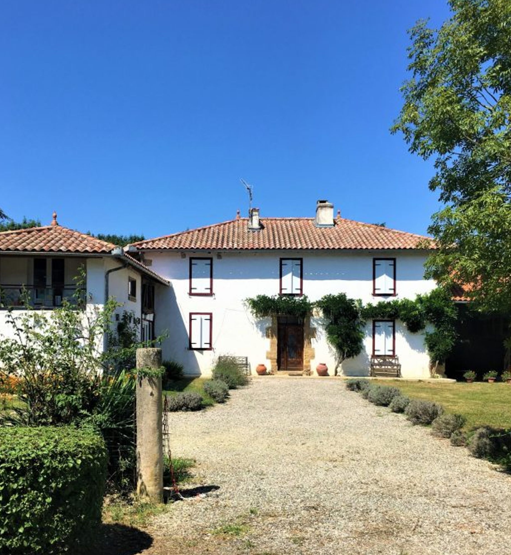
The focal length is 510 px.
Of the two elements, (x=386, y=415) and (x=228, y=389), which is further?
(x=228, y=389)

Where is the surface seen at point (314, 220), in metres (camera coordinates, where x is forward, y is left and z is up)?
(25.16, -2.87, 2.79)

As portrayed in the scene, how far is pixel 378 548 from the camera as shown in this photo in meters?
4.24

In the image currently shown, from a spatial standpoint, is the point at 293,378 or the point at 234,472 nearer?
the point at 234,472

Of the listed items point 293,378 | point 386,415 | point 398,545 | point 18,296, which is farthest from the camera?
point 293,378

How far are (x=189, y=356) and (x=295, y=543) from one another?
17854 mm

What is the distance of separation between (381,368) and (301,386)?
5499 mm

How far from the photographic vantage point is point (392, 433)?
9398mm

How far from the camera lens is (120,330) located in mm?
14827

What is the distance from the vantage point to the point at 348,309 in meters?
21.6

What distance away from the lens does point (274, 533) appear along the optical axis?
4549 millimetres

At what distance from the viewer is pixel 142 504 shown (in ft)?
16.8

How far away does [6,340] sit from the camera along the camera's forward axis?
5.15 meters

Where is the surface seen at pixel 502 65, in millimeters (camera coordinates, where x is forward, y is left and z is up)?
(6831, -3265, 2813)

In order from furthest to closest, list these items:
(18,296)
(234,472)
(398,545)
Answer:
(18,296) → (234,472) → (398,545)

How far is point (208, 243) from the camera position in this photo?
22.3m

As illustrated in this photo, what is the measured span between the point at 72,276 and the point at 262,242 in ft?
30.7

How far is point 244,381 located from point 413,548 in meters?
14.2

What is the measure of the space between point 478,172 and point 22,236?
12933 mm

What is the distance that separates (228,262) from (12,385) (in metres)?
16.9

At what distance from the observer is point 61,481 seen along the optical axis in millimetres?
3673

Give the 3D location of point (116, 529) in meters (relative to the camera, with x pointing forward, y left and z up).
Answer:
(4.57, 1.24, -2.26)
